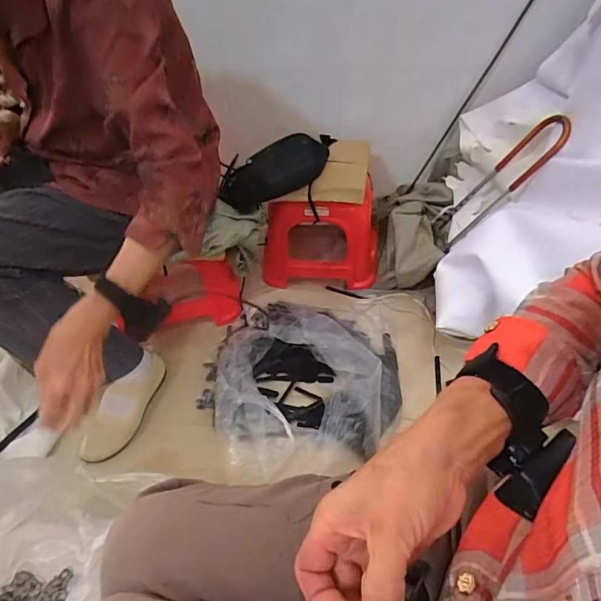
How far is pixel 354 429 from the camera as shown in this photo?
753 mm

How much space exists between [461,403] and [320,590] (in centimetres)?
13.8

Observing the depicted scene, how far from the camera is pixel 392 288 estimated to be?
117.4 centimetres

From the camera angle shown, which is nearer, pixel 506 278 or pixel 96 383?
pixel 96 383

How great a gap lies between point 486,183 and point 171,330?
0.908m

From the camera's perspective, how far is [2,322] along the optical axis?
2.327ft

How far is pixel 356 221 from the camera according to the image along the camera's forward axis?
1.065m

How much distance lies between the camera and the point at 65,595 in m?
0.514

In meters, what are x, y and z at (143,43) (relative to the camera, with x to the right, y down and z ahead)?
(-0.210, -0.345, 0.579)

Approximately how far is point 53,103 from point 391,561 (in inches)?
29.54

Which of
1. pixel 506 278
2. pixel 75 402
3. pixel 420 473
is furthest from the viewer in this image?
pixel 506 278

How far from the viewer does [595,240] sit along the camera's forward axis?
2.826 ft

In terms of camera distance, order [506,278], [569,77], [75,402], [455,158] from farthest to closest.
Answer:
[455,158] > [569,77] > [506,278] > [75,402]

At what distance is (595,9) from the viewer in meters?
0.995

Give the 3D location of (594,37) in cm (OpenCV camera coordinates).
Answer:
(66.4, -59.5, 97.4)

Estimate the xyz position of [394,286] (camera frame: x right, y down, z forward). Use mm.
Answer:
(255, -39, 1167)

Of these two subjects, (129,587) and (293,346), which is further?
(293,346)

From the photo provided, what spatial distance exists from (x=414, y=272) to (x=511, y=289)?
0.836 feet

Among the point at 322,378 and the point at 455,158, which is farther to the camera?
the point at 455,158

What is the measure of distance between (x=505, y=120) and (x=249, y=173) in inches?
26.92

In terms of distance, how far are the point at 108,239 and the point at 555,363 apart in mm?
700

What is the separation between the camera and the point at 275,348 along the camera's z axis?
975 mm

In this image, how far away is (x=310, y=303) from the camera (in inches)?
44.51
